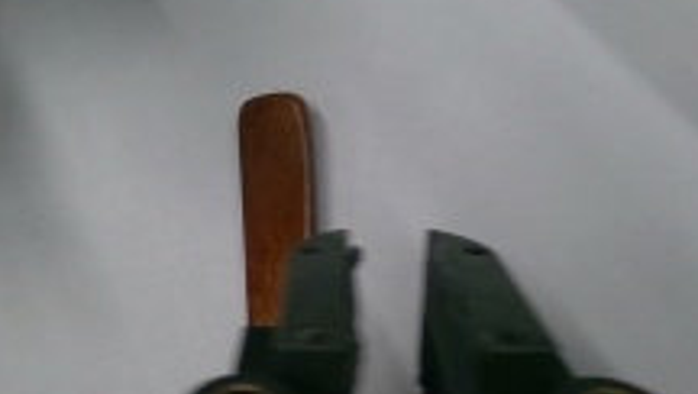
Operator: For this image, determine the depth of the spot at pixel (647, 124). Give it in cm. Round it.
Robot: 14 centimetres or so.
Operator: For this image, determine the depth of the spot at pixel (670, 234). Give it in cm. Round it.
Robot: 13 centimetres or so.
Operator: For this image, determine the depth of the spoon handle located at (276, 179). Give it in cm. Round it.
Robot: 15 centimetres or so.
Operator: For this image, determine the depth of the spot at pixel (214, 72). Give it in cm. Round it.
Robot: 17 centimetres or so.
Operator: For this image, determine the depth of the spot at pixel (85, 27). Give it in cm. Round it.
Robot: 19 centimetres or so.
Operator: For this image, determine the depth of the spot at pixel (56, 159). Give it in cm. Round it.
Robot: 16 centimetres or so.
